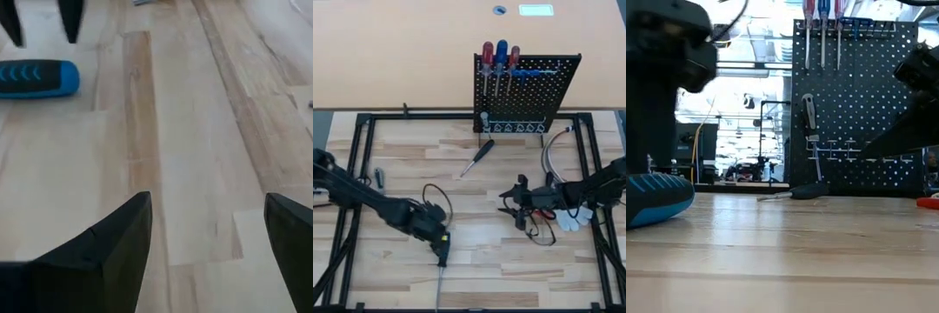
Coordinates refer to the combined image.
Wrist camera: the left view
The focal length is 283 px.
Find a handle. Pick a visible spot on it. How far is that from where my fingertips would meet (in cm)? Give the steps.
Where the fingertips would meet: pixel (211, 206), depth ≈ 10.9 cm
Handle: pixel (7, 78), depth ≈ 24.6 cm
Forward = object depth - fingertip depth = 24.6 - 10.9 = 13.7 cm
Right of the fingertips ≈ -16.6 cm
Down from the fingertips ≈ -8.8 cm
Straight-line distance = √(forward² + right² + down²) = √(13.7² + (-16.6)² + (-8.8)²) = 23.3 cm
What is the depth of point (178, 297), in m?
0.149
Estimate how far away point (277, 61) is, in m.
0.315
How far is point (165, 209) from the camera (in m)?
0.186
